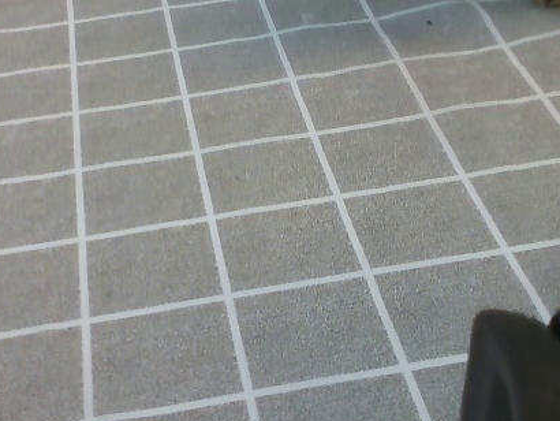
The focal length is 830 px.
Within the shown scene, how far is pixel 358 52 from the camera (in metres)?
0.38

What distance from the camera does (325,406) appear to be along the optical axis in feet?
0.80

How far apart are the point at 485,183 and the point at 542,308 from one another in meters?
0.06

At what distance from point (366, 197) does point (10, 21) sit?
0.21 meters

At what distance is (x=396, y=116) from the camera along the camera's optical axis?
34.3 cm

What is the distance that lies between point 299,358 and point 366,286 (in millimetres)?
37

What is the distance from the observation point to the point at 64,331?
267mm

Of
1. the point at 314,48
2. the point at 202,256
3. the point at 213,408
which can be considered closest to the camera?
the point at 213,408

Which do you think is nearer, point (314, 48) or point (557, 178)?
point (557, 178)

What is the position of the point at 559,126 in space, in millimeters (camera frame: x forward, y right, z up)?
(336, 109, 33)

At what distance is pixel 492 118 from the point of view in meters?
0.34

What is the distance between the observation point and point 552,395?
0.291 feet

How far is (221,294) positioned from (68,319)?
0.05m

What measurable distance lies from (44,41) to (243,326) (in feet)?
0.66

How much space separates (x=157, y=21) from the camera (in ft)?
1.33

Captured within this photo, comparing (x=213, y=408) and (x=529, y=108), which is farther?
(x=529, y=108)

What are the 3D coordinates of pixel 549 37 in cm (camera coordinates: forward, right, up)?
(38.1, 11.9, 7.7)

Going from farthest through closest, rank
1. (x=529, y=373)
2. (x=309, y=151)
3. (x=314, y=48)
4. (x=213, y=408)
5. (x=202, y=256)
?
(x=314, y=48), (x=309, y=151), (x=202, y=256), (x=213, y=408), (x=529, y=373)

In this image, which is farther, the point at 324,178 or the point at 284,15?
the point at 284,15

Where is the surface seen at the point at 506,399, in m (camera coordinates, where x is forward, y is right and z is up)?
(0.090, 0.024, -0.020)

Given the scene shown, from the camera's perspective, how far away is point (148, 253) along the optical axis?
291 mm

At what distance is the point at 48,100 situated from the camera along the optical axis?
1.179 feet

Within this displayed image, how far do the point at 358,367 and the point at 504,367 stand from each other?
0.16 meters
